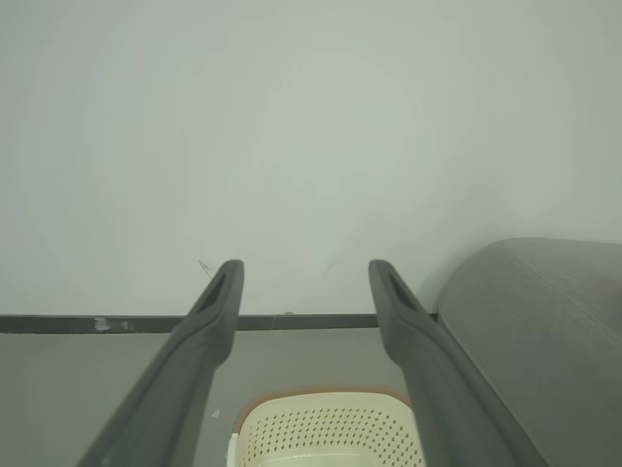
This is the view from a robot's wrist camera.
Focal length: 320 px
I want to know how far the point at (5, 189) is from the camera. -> 443 mm
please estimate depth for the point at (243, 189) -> 523 mm
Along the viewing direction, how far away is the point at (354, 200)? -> 581 mm
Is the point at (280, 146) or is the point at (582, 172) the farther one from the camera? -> the point at (582, 172)
